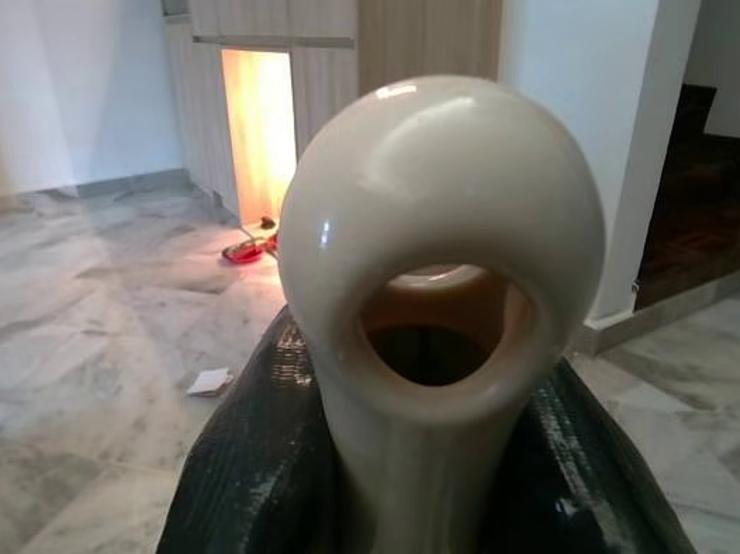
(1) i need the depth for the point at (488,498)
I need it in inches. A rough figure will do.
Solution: I'd estimate 3 in.
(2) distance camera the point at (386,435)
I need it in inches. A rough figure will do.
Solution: It's 2 in away.
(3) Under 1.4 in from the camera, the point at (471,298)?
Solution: no
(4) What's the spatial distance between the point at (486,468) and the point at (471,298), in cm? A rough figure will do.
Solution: Best guess: 2 cm.
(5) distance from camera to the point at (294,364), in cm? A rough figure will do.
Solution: Roughly 7 cm from the viewpoint.
